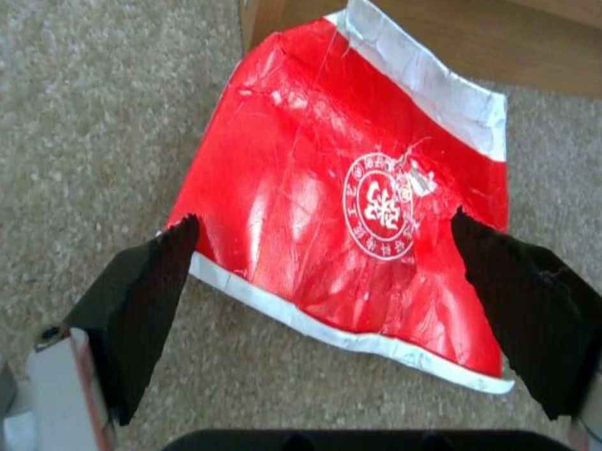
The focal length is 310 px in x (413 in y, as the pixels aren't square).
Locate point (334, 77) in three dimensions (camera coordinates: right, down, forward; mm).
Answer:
(15, -50, 138)

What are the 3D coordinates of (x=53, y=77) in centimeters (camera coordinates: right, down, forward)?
(-11.3, -5.1, 14.0)

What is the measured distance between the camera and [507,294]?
0.094m

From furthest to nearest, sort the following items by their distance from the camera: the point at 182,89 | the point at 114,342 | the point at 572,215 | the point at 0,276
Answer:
the point at 572,215 > the point at 182,89 > the point at 0,276 > the point at 114,342

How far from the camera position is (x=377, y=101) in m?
0.143

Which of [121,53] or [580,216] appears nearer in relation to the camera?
[121,53]

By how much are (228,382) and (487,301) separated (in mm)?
104

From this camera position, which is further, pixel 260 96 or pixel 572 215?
pixel 572 215

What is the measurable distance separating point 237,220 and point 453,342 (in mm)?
108

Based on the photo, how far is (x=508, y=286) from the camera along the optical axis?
0.093m

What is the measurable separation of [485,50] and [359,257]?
17.1cm

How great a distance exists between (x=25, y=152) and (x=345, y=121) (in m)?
0.137

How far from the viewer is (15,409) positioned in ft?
0.197

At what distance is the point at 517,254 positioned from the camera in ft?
0.298

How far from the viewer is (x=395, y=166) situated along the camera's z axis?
0.145 meters

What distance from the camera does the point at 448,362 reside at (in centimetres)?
14.4

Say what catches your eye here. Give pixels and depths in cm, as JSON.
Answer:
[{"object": "red packet", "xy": [327, 214], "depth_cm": 13.2}]

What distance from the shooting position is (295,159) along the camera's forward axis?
0.132 meters
